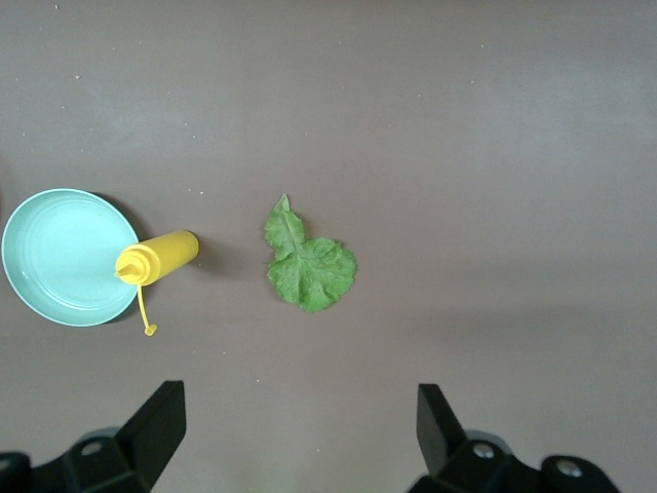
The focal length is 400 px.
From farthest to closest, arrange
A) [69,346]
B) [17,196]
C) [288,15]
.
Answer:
[69,346], [17,196], [288,15]

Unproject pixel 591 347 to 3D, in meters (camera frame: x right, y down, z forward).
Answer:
(0.393, 0.150, 0.594)

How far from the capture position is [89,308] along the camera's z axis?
58.0 centimetres

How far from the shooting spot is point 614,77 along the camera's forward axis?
526 millimetres

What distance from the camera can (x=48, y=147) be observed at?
552 mm

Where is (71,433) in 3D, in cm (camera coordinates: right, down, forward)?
(-41.8, 29.9, 63.3)

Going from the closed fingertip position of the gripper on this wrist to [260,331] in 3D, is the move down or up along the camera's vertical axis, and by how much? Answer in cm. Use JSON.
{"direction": "down", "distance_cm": 6.5}

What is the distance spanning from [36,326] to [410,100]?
0.644 meters

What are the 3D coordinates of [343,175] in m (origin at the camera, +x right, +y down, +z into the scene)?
(0.017, -0.102, 0.554)

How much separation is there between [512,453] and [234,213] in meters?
0.573

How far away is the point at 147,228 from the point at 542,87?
22.90 inches

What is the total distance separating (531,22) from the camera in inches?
20.28

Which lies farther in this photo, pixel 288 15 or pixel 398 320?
pixel 398 320

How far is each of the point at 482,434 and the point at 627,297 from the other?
0.984ft

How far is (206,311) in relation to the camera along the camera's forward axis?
592 millimetres

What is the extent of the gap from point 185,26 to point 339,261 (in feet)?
1.235

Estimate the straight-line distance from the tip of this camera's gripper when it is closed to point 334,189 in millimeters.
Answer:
419

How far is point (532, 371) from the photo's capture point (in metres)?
0.601

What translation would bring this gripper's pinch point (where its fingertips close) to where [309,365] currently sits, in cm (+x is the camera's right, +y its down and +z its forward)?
(-2.2, 11.8, 44.1)

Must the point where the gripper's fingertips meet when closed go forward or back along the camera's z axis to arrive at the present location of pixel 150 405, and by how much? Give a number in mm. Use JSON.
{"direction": "back", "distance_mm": 35}

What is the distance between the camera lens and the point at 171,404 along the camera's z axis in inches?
5.43

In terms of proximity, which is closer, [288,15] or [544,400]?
[288,15]

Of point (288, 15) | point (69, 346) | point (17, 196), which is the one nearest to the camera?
point (288, 15)

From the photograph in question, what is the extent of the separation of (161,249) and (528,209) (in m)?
0.488

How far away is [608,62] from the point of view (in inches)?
20.57

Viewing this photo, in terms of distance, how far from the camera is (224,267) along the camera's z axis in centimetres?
58.0
